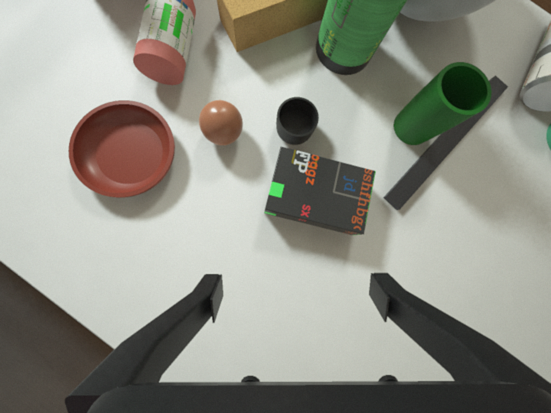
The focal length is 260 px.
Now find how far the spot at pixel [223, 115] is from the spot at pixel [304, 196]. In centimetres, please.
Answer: approximately 10.5 cm
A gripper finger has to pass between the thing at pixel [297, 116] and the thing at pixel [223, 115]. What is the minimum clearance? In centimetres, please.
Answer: approximately 3.4 cm
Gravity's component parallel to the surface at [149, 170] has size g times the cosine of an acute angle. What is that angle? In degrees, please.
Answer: approximately 88 deg
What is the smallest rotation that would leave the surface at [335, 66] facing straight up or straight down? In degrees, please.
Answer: approximately 90 deg
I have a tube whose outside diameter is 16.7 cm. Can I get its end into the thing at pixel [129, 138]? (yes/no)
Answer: no
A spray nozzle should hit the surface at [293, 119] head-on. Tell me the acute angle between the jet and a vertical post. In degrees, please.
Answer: approximately 0 deg
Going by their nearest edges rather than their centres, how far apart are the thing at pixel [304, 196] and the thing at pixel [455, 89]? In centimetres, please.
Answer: approximately 6.3 cm
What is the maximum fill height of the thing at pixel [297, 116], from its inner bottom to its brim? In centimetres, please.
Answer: approximately 2.1 cm
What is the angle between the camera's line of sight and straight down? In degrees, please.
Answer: approximately 9 deg
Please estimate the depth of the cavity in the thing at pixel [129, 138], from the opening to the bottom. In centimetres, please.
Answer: approximately 1.5 cm
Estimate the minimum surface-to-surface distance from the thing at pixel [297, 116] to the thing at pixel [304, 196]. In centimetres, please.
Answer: approximately 1.6 cm
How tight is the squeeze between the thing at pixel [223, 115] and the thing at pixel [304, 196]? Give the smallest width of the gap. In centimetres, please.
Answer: approximately 4.2 cm
